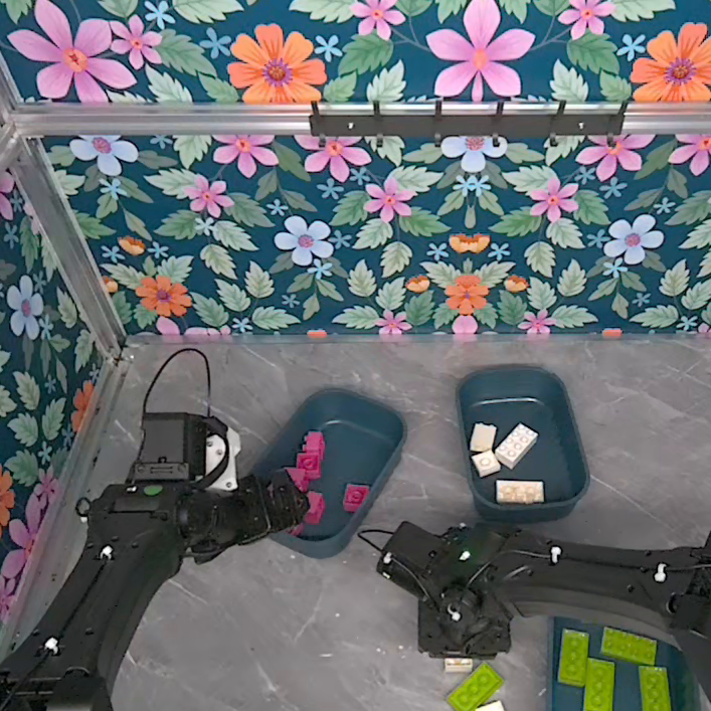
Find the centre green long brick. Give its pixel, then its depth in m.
(575, 656), 0.884 m
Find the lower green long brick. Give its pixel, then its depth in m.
(484, 681), 0.870 m
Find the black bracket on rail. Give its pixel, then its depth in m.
(438, 127), 0.933 m
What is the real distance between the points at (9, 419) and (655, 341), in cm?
97.9
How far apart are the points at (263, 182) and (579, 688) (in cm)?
78.3
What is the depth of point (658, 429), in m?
1.11
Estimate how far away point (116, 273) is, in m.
1.16
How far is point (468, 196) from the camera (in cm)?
105.8
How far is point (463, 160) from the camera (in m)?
1.01
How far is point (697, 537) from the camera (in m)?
1.00
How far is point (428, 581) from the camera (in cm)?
70.4
